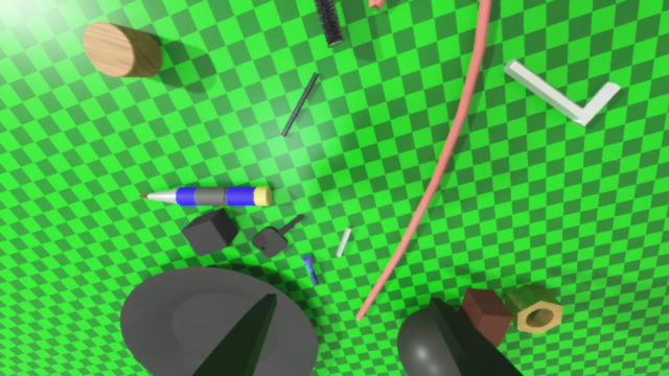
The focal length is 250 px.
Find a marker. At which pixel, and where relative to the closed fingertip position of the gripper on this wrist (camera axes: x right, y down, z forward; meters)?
[214, 195], offset (-0.104, -0.056, 0.056)

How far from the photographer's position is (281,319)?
0.839ft

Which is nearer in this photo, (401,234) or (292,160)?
(292,160)

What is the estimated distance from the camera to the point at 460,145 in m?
0.19

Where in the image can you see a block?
(210,232)

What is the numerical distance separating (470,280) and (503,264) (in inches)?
1.27

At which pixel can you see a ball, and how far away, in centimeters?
(423,347), 20.9 centimeters

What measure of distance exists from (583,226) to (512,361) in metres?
0.18

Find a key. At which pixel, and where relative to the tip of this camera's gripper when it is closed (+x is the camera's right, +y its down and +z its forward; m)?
(274, 238), offset (-0.064, -0.017, 0.084)

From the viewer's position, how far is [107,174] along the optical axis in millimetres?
208

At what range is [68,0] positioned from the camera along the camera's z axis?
16.2cm

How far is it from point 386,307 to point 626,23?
0.920 feet

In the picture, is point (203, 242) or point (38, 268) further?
point (38, 268)

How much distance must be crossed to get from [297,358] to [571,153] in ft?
1.04

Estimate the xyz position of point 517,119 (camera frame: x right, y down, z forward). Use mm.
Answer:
(134, -50, 184)

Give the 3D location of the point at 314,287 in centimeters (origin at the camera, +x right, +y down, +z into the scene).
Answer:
(-2.0, 9.9, 25.1)

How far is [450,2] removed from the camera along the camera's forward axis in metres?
0.16

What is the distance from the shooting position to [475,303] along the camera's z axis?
231mm

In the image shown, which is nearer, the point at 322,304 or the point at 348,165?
the point at 348,165

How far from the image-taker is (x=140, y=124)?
0.629 ft

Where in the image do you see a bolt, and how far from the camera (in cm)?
(310,267), 23.2 cm

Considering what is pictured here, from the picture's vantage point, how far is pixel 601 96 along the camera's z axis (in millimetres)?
171
